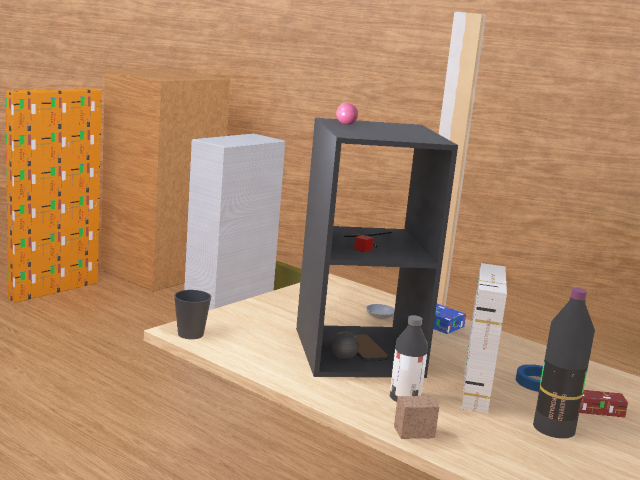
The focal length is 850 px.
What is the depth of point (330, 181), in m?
1.85
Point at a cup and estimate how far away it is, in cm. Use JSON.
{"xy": [191, 313], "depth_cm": 206.5}
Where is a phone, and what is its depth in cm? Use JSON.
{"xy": [369, 349], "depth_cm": 208.3}
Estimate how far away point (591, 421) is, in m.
1.86
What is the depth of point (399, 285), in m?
2.21
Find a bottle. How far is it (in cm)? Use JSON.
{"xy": [409, 361], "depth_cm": 183.2}
